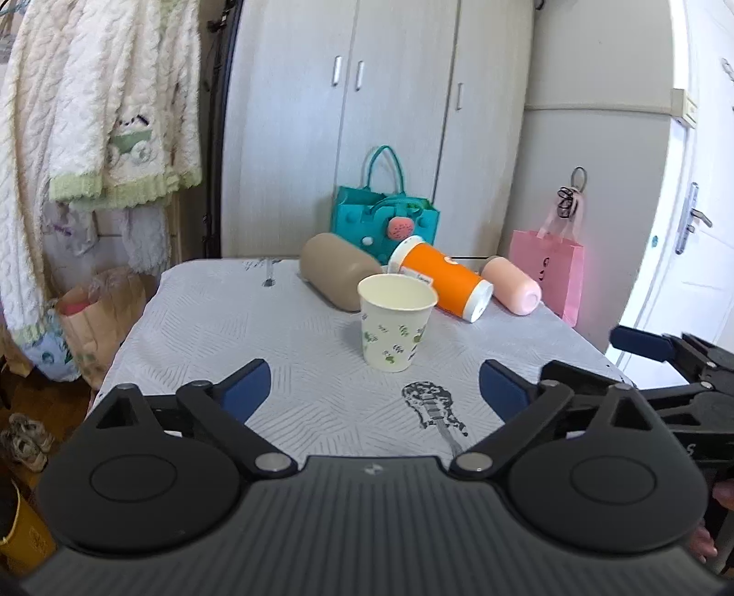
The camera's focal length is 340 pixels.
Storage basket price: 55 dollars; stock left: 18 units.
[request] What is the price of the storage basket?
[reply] 55 dollars
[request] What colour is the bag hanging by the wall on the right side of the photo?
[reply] Pink
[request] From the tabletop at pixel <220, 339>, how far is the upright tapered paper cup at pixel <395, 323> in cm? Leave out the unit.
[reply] 18.5
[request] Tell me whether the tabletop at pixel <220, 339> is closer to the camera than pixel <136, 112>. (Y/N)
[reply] Y
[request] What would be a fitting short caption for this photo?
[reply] Robot gripper facing cups on a table
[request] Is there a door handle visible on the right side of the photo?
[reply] Yes, there is
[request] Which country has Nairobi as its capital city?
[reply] Nairobi is the capital of Kenya.
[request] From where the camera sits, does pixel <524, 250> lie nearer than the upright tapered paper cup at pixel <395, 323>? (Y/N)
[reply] N
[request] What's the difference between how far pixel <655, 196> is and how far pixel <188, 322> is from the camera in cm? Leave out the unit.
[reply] 28.8
